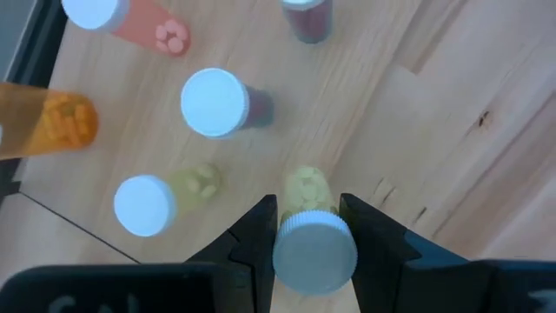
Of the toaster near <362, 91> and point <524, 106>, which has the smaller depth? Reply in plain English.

I'd need a view that shows the toaster, and this one doesn't.

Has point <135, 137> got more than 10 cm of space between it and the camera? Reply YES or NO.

YES

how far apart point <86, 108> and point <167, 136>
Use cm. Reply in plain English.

Roughly 5.7 cm.

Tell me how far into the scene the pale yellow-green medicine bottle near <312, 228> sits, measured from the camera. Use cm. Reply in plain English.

The camera is 8.1 cm from the pale yellow-green medicine bottle near <312, 228>.

